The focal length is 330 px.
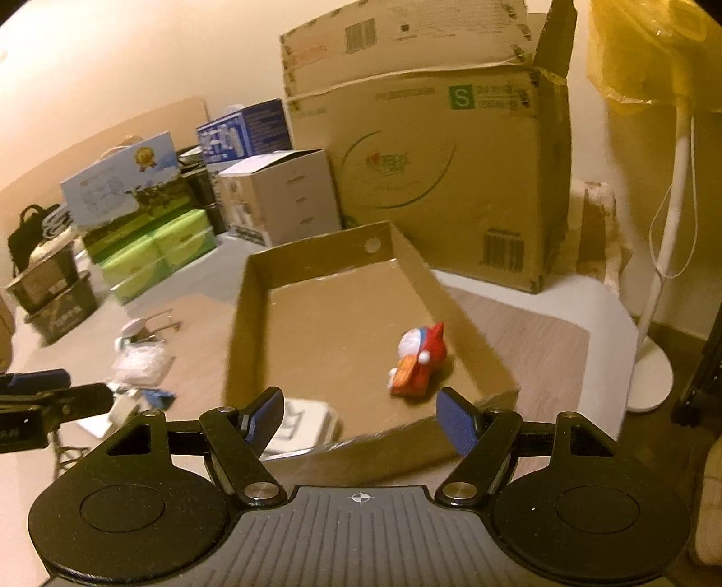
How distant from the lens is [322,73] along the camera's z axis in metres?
0.399

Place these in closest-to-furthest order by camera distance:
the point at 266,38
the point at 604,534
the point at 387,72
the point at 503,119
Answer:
the point at 604,534, the point at 503,119, the point at 387,72, the point at 266,38

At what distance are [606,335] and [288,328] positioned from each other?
1.270 ft

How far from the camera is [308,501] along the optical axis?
0.180 ft

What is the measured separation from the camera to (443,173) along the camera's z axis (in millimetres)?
377

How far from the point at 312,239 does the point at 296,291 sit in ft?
0.257

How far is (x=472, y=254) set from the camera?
417mm

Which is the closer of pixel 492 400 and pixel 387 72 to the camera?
pixel 492 400

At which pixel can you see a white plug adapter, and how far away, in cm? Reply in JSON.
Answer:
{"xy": [303, 422], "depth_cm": 26.0}

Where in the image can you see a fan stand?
(651, 376)

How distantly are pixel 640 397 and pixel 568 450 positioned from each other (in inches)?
36.88

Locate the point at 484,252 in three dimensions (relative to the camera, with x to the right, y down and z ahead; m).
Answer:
(0.158, -0.076, 0.403)

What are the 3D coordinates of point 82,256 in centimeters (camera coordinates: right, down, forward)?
(-65.9, -13.4, 59.7)

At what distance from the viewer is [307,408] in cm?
27.2

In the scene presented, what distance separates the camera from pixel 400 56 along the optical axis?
0.314 m

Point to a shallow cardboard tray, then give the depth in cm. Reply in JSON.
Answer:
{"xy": [237, 334], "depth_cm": 33.1}

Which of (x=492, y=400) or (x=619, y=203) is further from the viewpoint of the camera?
(x=619, y=203)

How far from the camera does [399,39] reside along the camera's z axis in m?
0.302

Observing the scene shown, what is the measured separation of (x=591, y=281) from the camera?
0.382 metres

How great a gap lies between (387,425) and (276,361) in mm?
154
